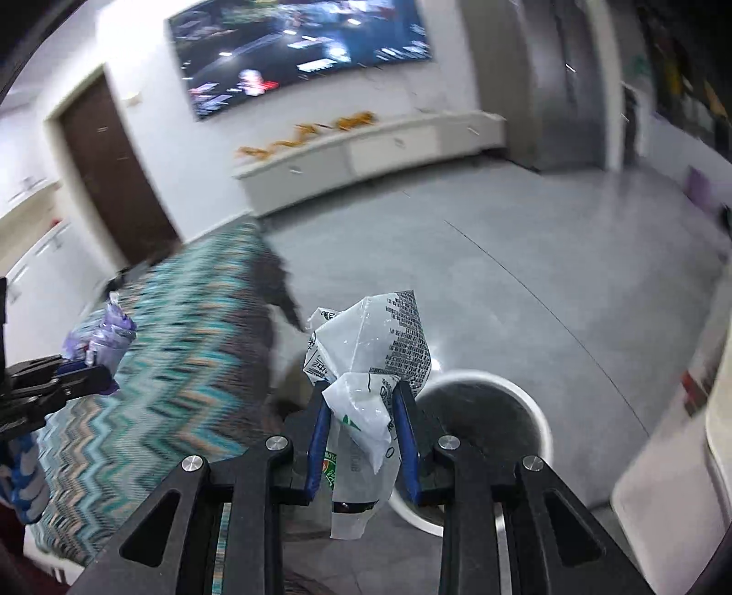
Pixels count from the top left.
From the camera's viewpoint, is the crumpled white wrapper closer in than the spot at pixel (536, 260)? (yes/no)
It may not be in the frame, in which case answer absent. Yes
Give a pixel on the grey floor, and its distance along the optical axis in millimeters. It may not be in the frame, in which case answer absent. (526, 256), 979 millimeters
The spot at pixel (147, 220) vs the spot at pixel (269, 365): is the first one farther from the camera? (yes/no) Yes
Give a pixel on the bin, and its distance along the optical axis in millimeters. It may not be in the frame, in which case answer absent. (485, 412), 447 millimeters
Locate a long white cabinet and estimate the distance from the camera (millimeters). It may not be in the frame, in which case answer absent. (366, 151), 1450 millimeters
